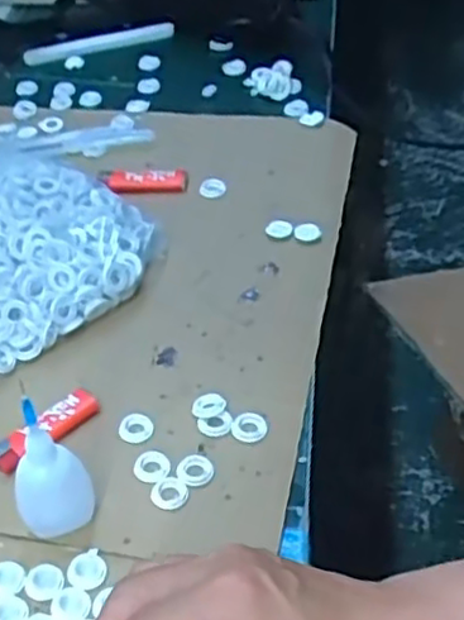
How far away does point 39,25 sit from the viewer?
3.235ft

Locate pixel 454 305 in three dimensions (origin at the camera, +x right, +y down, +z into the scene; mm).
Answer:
(268, -1, 1014)

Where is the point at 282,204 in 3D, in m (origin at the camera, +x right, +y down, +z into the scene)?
(0.041, -0.088, 0.712)

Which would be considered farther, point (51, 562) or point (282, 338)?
point (282, 338)

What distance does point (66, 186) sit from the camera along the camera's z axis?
26.21 inches

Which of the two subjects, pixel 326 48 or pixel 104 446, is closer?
pixel 104 446

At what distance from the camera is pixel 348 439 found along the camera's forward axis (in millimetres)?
1429

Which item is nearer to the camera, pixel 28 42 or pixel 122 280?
pixel 122 280

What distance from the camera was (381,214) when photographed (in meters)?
1.904

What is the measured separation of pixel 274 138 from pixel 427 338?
1.033 feet

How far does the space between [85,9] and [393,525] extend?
2.910 feet

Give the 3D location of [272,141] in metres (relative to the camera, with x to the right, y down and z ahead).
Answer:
(0.035, -0.155, 0.786)

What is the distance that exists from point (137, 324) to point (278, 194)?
0.646ft

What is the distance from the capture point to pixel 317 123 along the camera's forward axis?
0.805 meters

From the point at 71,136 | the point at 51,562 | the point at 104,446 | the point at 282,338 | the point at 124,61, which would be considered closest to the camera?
the point at 51,562

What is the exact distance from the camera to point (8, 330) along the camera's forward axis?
1.893ft

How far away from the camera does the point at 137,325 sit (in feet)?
1.989

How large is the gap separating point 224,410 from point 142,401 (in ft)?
0.192

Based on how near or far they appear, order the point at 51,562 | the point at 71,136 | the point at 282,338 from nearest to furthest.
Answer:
the point at 51,562, the point at 282,338, the point at 71,136

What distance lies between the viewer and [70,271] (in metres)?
0.596

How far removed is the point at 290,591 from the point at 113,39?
0.770m

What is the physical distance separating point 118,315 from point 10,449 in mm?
155

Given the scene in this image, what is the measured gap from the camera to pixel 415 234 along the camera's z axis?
1.849 meters
